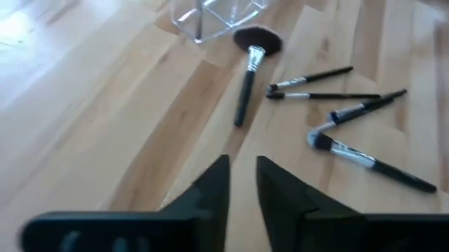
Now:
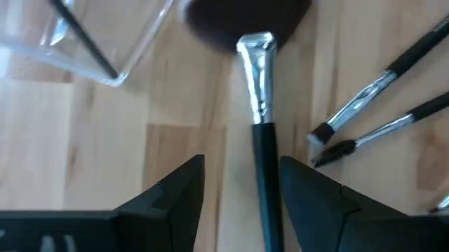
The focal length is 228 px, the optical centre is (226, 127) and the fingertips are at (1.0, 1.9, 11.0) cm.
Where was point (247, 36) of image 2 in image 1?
[254, 45]
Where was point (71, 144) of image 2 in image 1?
[163, 56]
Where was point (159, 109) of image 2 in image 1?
[209, 57]
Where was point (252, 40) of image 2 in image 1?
[256, 48]
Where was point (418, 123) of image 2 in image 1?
[312, 100]
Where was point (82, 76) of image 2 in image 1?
[184, 33]
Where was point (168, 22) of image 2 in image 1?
[227, 33]
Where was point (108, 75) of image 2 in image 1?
[195, 37]
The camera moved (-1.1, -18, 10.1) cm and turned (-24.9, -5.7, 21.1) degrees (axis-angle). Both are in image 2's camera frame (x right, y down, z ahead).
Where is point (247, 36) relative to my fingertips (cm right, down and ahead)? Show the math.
In image 1: (254, 45)
Lens distortion: small
Corrected for the turn = (254, 45) rotated by (24.9, 5.7, -21.1) degrees = (225, -110)
Parallax in y = -110 - 36 = -146 px
Pixels from centre = -110 - 127 = -237 px
Depth = (focal length * move down - pixels from centre * move ahead) / parallax = (228 * (-18) - (-237) * 10.1) / (-146) = (-4104 - (-2393.7)) / (-146) = -1710.3 / (-146) = 11.7 cm
Right of the camera = (x - centre x) * depth / focal length = (247 - 226) * 11.7 / 228 = 1.1 cm
Down from the camera = (y - centre y) * depth / focal length = (36 - 127) * 11.7 / 228 = -4.7 cm
Offset = (right, down, depth) - fingertips = (1.1, -4.7, 11.7) - (1.0, 1.9, 11.0) = (0.1, -6.6, 0.7) cm
Between the fingers? no
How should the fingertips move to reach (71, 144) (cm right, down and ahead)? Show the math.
In image 1: (163, 56)
Lens distortion: small
Corrected for the turn = (163, 56) rotated by (24.9, 5.7, -21.1) degrees = (128, -38)
Parallax in y = -38 - 144 = -182 px
Pixels from centre = -38 - 127 = -165 px
Depth = (focal length * move down - pixels from centre * move ahead) / parallax = (228 * (-18) - (-165) * 10.1) / (-182) = (-4104 - (-1666.5)) / (-182) = -2437.5 / (-182) = 13.4 cm
Right of the camera = (x - centre x) * depth / focal length = (71 - 226) * 13.4 / 228 = -9.1 cm
Down from the camera = (y - centre y) * depth / focal length = (144 - 127) * 13.4 / 228 = 1.0 cm
Offset = (right, down, depth) - fingertips = (-9.1, 1.0, 13.4) - (1.0, 1.9, 11.0) = (-10.1, -0.9, 2.4) cm
Between the fingers? no
